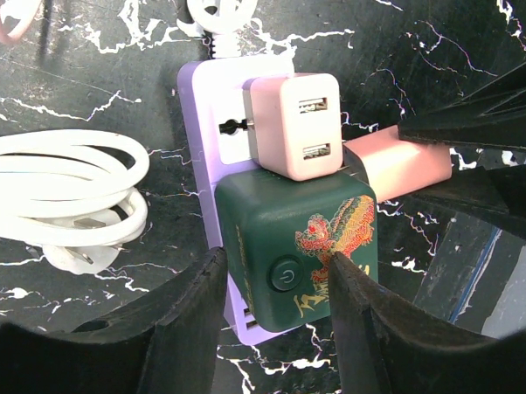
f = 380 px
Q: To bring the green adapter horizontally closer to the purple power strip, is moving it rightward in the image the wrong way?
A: yes
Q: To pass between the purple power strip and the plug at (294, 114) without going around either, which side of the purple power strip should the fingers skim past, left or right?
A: right
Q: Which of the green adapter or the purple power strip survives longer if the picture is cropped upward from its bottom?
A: the purple power strip
